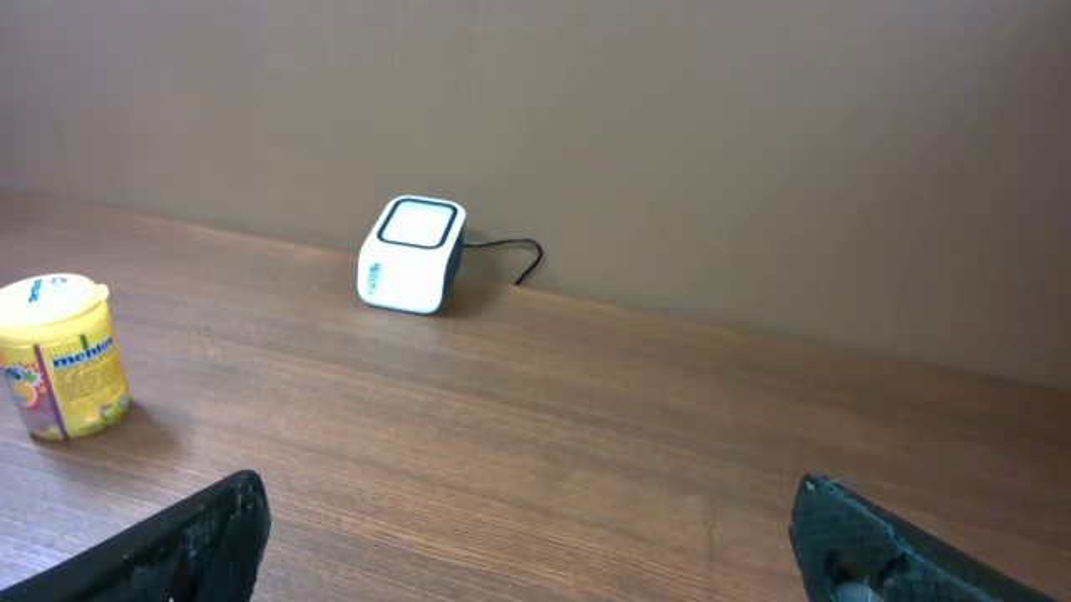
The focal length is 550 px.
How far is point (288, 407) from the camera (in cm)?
40.0
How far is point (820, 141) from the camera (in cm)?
54.0
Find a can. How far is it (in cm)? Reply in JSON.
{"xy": [61, 362], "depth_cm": 31.9}
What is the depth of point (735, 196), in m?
0.578
